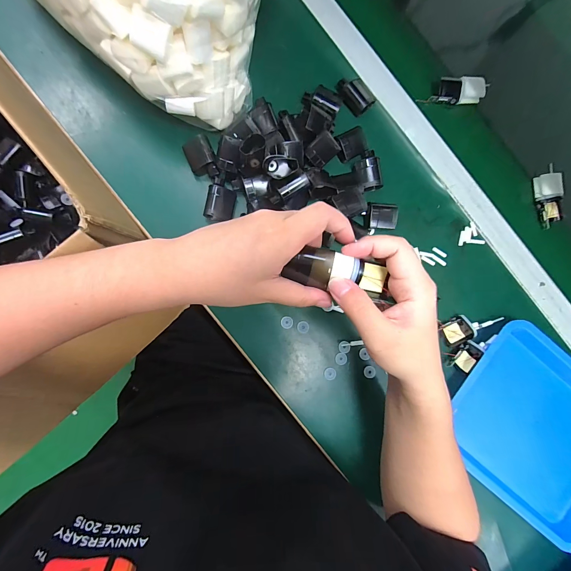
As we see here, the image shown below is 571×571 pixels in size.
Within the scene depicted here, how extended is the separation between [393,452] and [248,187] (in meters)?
0.369

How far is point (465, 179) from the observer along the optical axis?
456 millimetres

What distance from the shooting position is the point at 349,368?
1.341 feet

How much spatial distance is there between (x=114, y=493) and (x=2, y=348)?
0.430 feet

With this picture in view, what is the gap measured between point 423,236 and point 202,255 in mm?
360

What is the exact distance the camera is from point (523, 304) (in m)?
0.454

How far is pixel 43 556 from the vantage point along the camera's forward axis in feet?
0.524

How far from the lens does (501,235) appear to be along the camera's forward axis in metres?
0.455

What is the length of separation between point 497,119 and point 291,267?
1248 millimetres

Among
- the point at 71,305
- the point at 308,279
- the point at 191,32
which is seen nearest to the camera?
the point at 71,305

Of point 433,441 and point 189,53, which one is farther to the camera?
point 189,53

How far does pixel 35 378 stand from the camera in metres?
0.323

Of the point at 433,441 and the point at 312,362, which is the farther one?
the point at 312,362

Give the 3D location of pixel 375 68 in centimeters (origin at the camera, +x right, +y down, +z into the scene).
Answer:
(14.0, -33.6, 44.4)

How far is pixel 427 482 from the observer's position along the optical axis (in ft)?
0.942

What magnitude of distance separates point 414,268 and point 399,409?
15.2 cm

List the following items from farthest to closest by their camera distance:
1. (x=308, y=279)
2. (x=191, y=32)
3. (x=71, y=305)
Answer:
(x=191, y=32) > (x=308, y=279) > (x=71, y=305)

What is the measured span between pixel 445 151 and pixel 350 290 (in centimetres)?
36.7

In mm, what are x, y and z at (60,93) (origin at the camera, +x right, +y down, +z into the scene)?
(-305, -260, 388)

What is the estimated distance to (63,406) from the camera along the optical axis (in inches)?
14.87

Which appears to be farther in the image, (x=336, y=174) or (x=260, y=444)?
(x=336, y=174)

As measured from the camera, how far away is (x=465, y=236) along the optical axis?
1.467ft

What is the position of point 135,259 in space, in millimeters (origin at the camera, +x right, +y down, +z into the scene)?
(-111, -19, 211)
